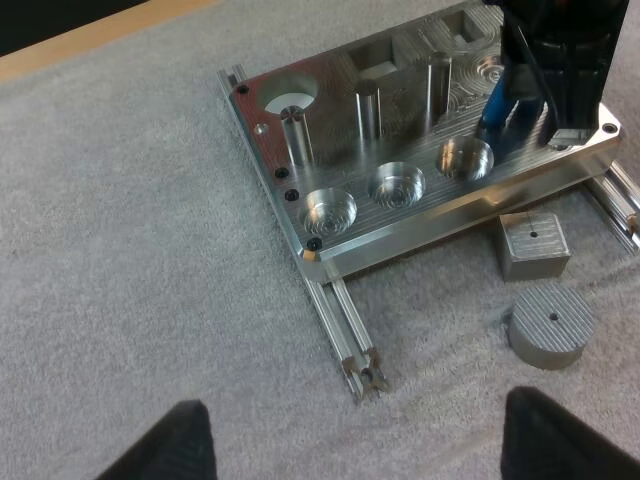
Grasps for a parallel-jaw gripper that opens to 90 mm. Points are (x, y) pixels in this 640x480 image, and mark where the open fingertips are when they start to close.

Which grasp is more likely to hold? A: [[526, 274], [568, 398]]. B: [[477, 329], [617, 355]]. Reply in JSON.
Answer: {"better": "B", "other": "blocked"}

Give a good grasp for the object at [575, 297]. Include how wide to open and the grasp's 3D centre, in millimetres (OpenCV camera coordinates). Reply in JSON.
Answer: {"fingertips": [[490, 339], [605, 330]], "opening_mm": 74, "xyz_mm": [142, 56, 405]}

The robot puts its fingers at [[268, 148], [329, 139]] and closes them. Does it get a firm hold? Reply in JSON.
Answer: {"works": true}

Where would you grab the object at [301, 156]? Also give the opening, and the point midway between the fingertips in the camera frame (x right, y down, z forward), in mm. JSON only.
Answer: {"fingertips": [[272, 150], [325, 138]], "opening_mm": 38, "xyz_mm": [-24, -76, 431]}

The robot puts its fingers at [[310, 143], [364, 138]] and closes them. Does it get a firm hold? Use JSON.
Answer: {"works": false, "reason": "slips"}

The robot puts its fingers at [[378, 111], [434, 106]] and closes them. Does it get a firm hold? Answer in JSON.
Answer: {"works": false, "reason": "finger_hits_object"}

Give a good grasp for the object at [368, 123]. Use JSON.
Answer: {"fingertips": [[341, 121], [394, 116]]}

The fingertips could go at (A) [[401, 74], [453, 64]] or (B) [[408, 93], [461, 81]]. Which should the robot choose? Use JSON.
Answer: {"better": "B", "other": "slips"}

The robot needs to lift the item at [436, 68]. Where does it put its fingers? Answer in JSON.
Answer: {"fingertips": [[410, 92], [463, 92]]}

